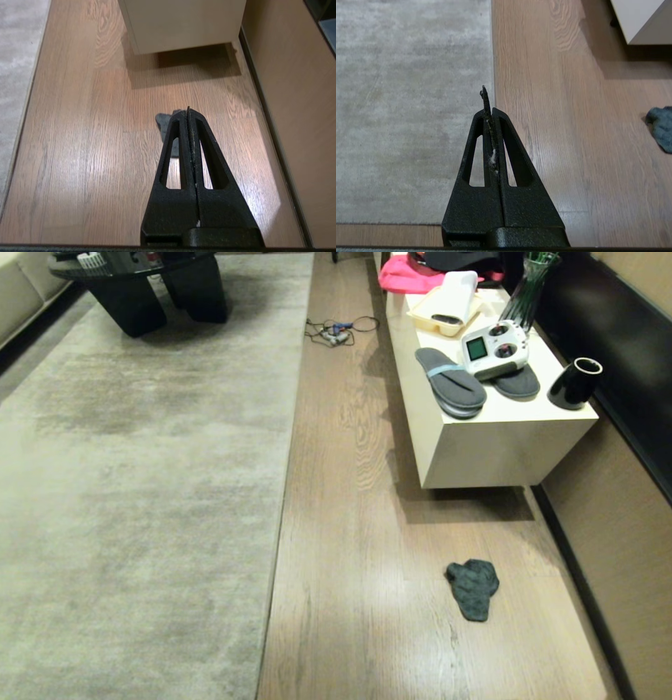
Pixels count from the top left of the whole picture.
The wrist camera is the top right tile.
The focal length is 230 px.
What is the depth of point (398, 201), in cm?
68.7
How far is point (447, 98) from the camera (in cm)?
83.2
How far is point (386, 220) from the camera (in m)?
0.668
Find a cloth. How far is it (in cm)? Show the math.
Pixel: (670, 128)
Opposite edges: (668, 106), (669, 153)
Size in the image = sqrt((669 - 668)^2 + (153 - 106)^2) = 47 px
Physical size ≈ 16.1 cm
Distance = focal length * physical size / size in the image = 230 * 16.1 / 47 = 78.8 cm
